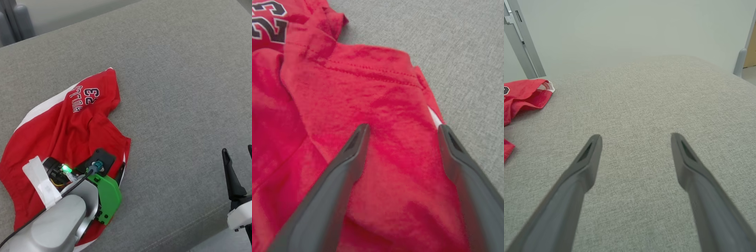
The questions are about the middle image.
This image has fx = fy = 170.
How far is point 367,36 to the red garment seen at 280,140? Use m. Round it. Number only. 0.12
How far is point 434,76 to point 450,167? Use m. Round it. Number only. 0.08
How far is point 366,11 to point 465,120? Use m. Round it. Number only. 0.15
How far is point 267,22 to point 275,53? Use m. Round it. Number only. 0.03
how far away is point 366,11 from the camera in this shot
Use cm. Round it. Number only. 18
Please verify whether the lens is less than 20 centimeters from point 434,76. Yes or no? yes
